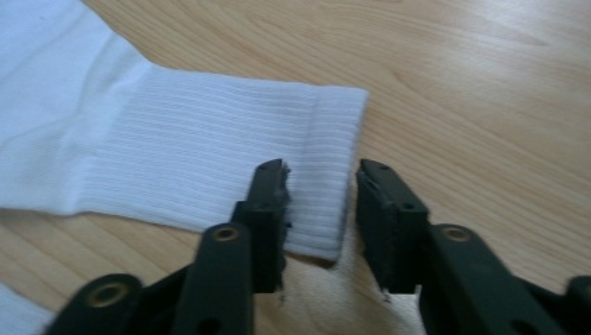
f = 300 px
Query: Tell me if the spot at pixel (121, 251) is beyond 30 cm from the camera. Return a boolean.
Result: False
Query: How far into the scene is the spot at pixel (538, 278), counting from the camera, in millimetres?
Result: 101 mm or so.
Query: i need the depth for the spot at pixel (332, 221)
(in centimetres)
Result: Roughly 9.4 cm from the viewpoint.
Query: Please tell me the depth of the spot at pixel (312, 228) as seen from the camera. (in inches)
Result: Roughly 3.9 in.
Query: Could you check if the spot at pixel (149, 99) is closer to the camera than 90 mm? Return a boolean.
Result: False
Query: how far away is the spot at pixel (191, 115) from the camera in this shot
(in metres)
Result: About 0.134 m.
